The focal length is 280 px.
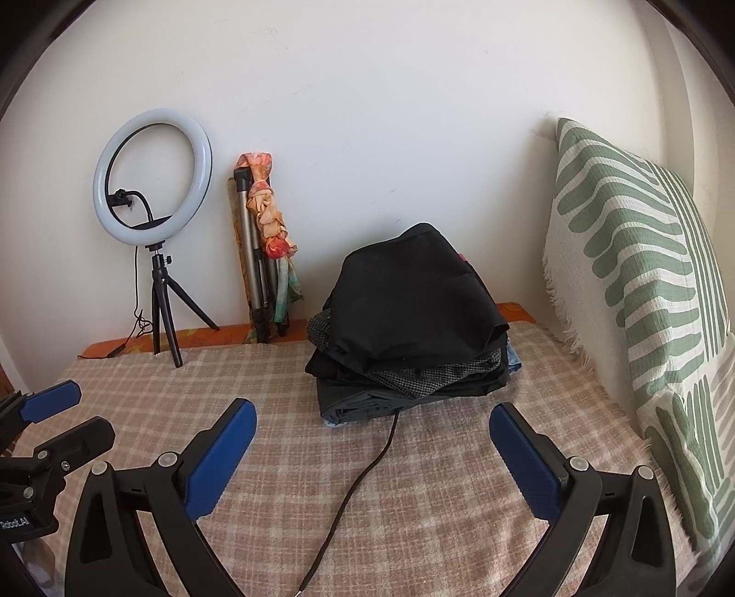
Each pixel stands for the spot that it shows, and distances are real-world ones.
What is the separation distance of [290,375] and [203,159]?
1.278 feet

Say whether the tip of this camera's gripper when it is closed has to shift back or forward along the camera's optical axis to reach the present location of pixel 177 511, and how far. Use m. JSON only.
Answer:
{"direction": "back", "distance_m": 0.088}

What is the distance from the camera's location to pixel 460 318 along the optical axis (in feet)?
0.91

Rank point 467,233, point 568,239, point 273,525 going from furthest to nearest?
point 467,233, point 568,239, point 273,525

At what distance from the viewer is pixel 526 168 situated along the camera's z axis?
0.43m

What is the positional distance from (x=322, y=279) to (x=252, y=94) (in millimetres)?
375

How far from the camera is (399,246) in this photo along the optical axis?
1.346 feet

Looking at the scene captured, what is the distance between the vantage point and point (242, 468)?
0.886 ft

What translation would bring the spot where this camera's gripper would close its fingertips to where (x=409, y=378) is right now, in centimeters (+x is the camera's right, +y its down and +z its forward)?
(4.1, 2.6, 16.3)

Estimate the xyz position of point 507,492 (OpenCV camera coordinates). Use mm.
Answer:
(143, 182, 229)

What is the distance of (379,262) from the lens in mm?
398

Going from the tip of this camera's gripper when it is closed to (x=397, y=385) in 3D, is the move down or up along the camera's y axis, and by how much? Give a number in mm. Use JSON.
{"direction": "down", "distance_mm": 35}

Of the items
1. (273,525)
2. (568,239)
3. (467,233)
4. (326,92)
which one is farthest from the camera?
(467,233)

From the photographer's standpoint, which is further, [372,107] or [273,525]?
[372,107]

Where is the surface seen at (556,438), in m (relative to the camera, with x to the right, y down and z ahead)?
(0.232, 0.150, 0.274)

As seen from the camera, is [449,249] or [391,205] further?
[391,205]

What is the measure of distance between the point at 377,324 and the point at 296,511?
0.21 meters

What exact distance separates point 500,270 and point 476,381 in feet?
1.09

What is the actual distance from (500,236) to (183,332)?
71.3 centimetres

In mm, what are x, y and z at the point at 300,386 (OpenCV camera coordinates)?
(-100, 98, 391)

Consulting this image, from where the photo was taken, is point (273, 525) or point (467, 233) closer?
point (273, 525)

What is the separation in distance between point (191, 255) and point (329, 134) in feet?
1.13

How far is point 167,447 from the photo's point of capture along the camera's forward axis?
279mm

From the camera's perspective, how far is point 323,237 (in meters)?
0.48

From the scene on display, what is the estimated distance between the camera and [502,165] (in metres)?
0.43

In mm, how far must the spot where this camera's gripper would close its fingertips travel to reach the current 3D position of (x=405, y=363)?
133

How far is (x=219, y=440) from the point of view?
75 mm
